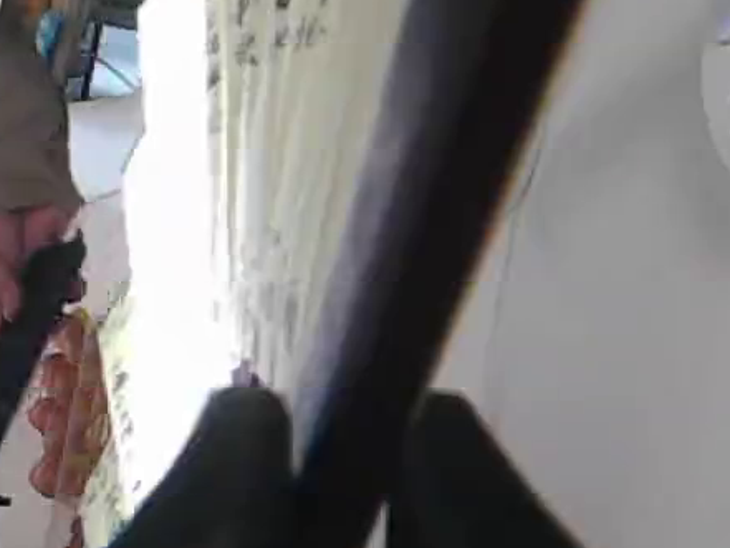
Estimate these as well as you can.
How do pixel [470, 343] and pixel [664, 538] compare, which is closer to the camera? Pixel [664, 538]
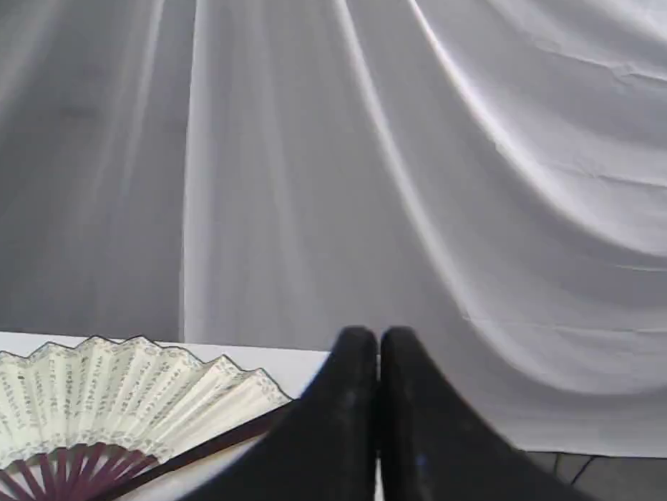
How do pixel [501, 330] and the fan at pixel [89, 383] compare, which is closer to the camera? The fan at pixel [89, 383]
